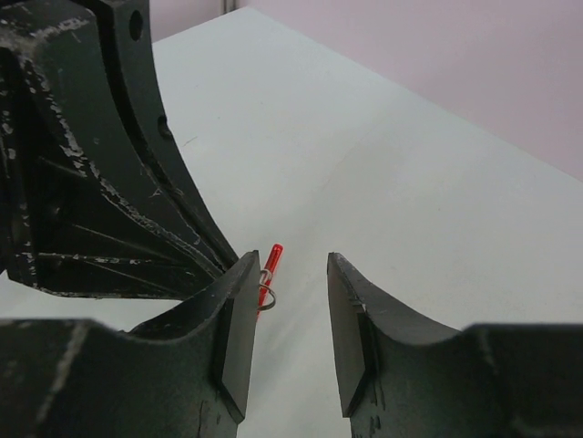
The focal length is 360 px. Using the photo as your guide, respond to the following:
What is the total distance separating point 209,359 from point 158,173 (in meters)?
0.073

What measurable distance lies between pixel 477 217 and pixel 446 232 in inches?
2.49

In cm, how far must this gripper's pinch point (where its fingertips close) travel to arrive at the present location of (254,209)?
31.8

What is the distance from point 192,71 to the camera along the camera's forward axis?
615mm

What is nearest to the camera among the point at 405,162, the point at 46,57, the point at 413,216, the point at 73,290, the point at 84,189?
the point at 46,57

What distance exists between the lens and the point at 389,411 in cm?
6.3

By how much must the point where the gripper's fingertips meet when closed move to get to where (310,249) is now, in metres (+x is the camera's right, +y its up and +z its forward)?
(0.019, -0.017, 0.287)

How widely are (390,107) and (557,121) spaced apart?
0.855 ft

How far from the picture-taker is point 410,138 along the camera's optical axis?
0.591 meters

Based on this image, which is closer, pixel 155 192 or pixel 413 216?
pixel 155 192

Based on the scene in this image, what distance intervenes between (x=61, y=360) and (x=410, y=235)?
18.55 inches

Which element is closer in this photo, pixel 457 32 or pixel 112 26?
pixel 112 26

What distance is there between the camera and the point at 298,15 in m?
0.730

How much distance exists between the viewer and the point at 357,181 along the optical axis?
51.5 cm

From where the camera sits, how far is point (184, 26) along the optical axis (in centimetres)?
74.1

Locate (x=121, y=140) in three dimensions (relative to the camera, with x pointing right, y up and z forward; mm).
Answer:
(-50, 23, 101)

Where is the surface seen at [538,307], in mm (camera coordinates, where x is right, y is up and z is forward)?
(298, -105, 432)

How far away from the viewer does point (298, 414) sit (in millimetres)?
330

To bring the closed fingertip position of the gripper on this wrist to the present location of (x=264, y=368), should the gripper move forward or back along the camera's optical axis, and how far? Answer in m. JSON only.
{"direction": "forward", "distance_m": 0.201}

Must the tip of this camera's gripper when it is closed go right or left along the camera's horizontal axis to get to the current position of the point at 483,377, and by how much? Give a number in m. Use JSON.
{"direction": "right", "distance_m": 0.019}

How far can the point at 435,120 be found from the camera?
24.75 inches

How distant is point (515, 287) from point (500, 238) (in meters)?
0.075

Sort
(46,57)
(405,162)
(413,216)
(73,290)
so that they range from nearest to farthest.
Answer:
(46,57) → (73,290) → (413,216) → (405,162)

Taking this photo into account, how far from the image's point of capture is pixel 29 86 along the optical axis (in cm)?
7.4

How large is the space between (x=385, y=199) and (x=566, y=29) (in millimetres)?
338

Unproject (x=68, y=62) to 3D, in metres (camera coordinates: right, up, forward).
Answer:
(-0.050, 0.035, 0.078)

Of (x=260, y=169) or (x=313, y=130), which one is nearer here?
(x=260, y=169)
